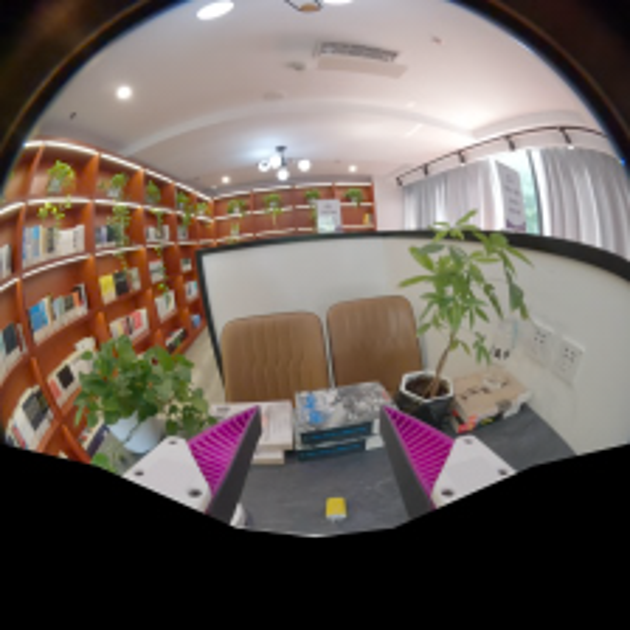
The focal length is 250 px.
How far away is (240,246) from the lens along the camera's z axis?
1395 millimetres

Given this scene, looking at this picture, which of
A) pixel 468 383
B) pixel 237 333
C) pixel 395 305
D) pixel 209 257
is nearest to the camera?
pixel 468 383

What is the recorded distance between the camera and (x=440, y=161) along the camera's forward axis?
2663 millimetres

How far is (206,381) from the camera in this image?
227.4cm

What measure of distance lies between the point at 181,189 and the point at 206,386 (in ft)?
9.278

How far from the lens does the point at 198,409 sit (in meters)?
0.440

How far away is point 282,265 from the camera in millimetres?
1449

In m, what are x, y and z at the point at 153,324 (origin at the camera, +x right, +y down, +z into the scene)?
(-1.720, 0.112, 2.195)

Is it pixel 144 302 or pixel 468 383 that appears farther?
pixel 144 302

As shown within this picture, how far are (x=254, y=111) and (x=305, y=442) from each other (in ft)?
7.291

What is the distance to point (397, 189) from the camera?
4263 mm

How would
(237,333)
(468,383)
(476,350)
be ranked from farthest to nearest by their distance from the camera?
(237,333) → (468,383) → (476,350)

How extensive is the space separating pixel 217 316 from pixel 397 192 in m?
4.335

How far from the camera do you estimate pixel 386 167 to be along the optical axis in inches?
140.77

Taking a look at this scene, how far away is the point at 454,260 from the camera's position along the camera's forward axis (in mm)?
369

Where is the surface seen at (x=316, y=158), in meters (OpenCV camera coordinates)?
(0.011, -2.207, 2.999)

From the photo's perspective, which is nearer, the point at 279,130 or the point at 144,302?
the point at 279,130

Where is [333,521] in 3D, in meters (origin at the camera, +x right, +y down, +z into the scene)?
(0.030, 0.348, 0.297)

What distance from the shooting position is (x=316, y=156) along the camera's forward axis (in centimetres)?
284.5

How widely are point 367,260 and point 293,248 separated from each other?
1.493 ft

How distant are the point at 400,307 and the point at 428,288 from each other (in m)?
0.164

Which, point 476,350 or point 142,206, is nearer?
point 476,350

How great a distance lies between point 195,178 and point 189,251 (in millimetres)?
1183
